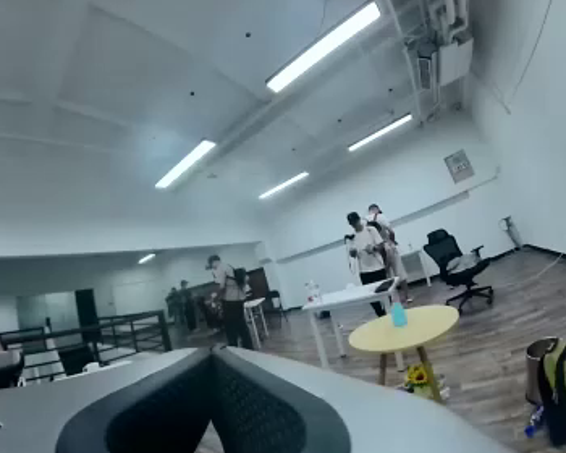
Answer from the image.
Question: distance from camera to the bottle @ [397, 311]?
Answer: 57.6 in

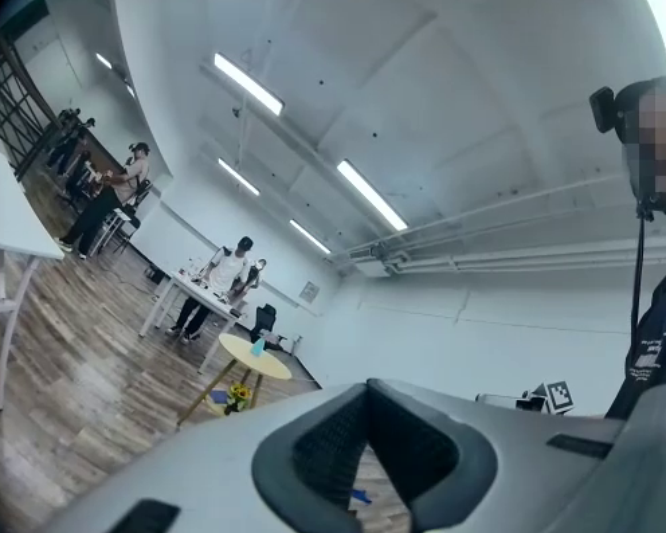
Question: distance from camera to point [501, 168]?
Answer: 84.6 in

